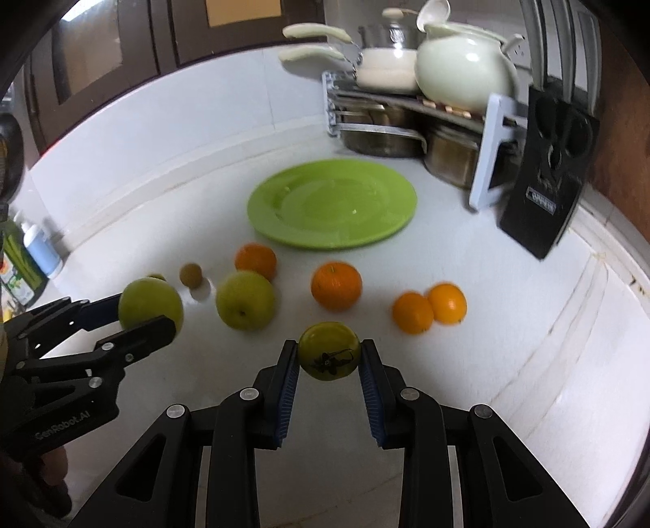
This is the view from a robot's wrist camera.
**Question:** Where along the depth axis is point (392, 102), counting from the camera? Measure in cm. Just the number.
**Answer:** 30.7

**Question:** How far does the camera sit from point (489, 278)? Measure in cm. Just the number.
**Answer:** 22.3

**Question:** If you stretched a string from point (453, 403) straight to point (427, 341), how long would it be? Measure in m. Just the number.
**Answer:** 0.056

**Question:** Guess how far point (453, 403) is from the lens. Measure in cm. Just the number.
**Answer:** 15.0

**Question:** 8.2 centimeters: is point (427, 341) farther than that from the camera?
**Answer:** yes

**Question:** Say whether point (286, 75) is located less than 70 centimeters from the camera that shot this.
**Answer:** yes

